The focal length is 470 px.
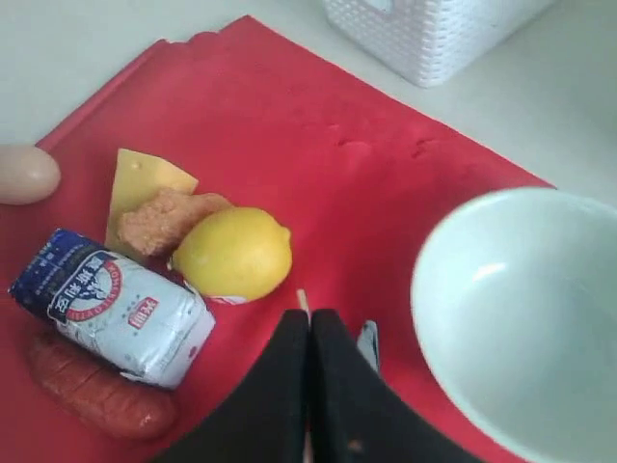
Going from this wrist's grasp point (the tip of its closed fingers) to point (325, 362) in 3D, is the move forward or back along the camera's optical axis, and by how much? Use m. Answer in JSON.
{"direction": "back", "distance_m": 0.031}

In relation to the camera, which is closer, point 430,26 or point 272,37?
point 430,26

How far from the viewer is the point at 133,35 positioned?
0.436 metres

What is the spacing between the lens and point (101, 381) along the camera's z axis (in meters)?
0.244

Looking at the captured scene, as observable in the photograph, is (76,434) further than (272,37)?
No

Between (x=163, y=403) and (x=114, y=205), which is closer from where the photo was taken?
(x=163, y=403)

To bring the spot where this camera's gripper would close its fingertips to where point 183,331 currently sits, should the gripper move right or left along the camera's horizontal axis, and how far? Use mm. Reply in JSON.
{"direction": "left", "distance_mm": 63}

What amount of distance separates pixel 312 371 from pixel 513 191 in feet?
0.656

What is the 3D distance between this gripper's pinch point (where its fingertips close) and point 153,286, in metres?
0.156

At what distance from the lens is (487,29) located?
1.157ft

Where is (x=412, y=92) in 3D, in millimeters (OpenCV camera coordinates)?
(81, -93, 368)

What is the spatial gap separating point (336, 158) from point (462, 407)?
7.06 inches

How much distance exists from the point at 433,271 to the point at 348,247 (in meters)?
0.064

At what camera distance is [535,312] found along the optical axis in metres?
0.267

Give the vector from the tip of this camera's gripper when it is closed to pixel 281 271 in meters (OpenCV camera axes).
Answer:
(-0.014, 0.002, 0.150)

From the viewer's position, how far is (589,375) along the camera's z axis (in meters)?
0.247

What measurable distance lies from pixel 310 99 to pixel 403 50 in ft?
0.246

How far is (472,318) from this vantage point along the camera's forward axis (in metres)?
0.269

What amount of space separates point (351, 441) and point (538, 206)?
0.752 ft

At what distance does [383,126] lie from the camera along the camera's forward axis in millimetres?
342

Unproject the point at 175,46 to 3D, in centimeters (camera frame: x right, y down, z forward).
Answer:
(-10.9, -13.7, 39.7)

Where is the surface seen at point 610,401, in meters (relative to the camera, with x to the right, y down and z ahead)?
(0.149, 0.093, 0.235)

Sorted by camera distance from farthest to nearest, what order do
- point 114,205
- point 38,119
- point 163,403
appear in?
point 38,119, point 114,205, point 163,403

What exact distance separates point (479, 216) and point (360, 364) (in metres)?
0.191

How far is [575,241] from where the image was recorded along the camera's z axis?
0.258m

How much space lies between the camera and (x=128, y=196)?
11.91 inches

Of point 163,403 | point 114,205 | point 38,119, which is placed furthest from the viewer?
point 38,119
